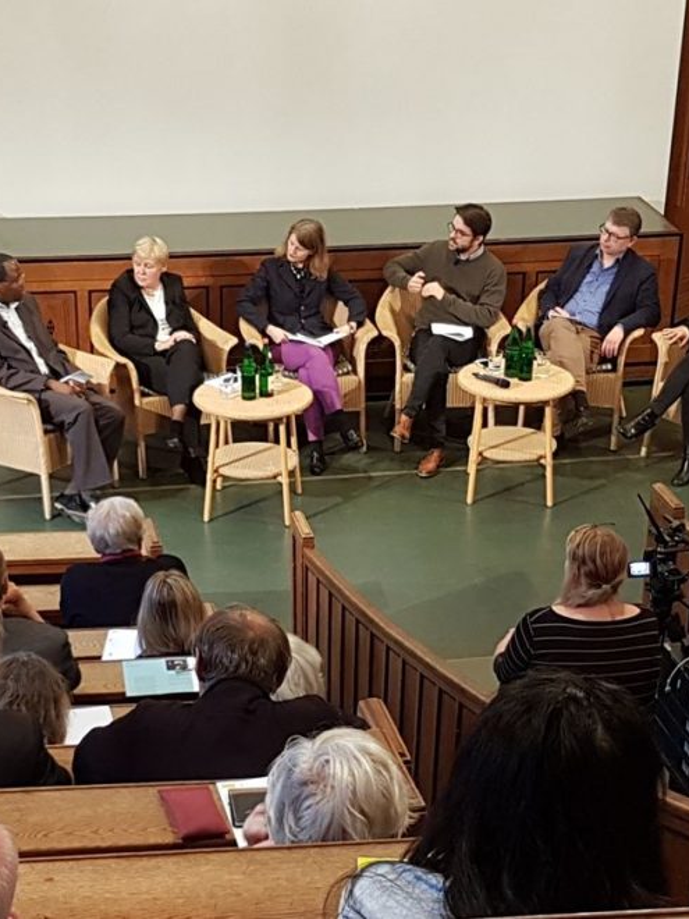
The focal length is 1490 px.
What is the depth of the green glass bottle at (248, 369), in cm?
673.0
